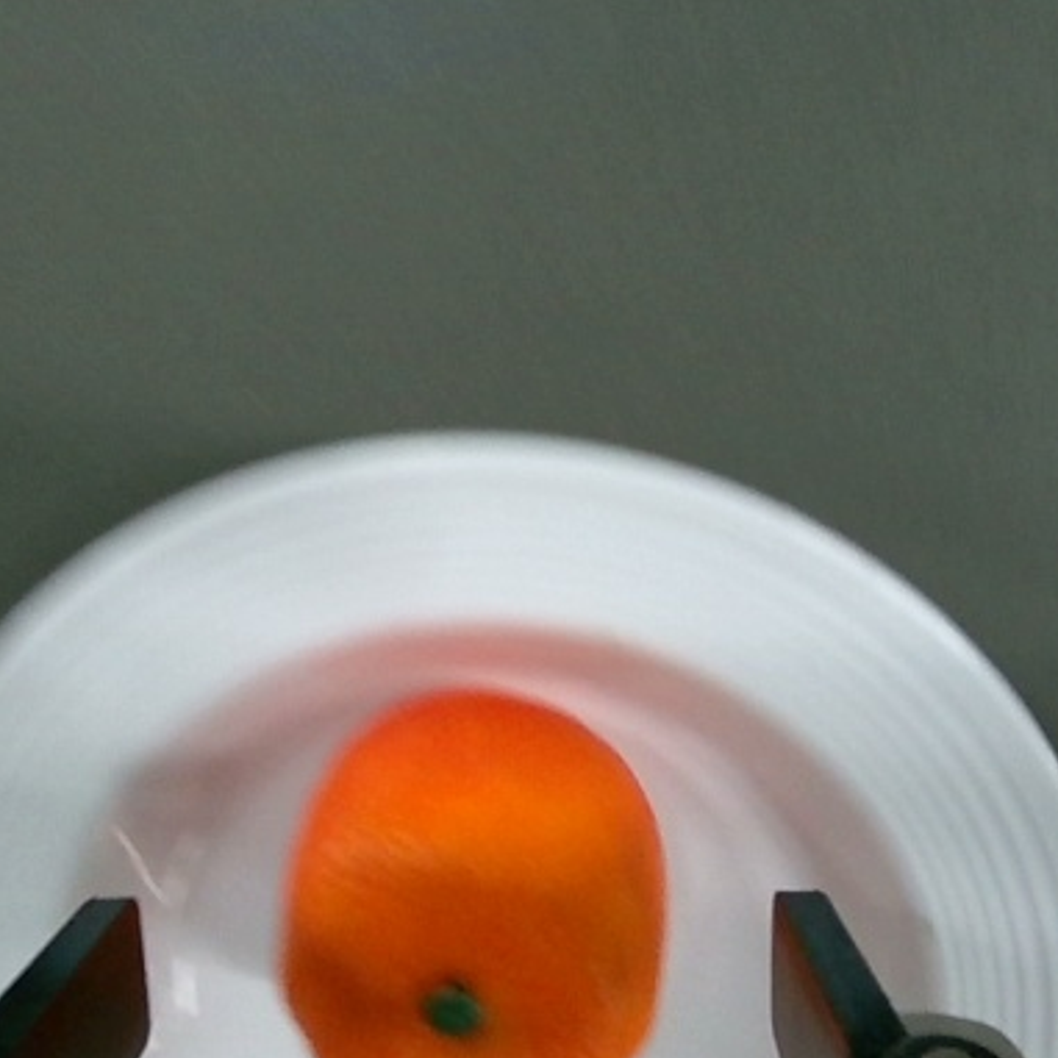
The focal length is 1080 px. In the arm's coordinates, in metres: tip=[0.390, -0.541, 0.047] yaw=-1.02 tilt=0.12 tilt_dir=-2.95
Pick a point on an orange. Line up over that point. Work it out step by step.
Orange: pixel (476, 881)
Where the gripper would land: (462, 965)
Error right in the picture ≈ 0.003 m
Error up in the picture ≈ 0.018 m
Picture right, in the arm's axes = (cos(yaw), sin(yaw)) = (cos(-1.02), sin(-1.02)) = (0.523, -0.852)
Picture up, in the arm's axes = (-sin(yaw), cos(yaw)) = (0.852, 0.523)
Move = error right × picture right + error up × picture up = 0.003 × (0.523, -0.852) + 0.018 × (0.852, 0.523) = (0.017, 0.007) m
New position = tip + move = (0.390, -0.541) + (0.017, 0.007) = (0.407, -0.534) m
Length of the move = √(0.017² + 0.007²) = 0.018 m
Lined up before the move (within 0.02 m)? 0.018 < 0.02, so yes
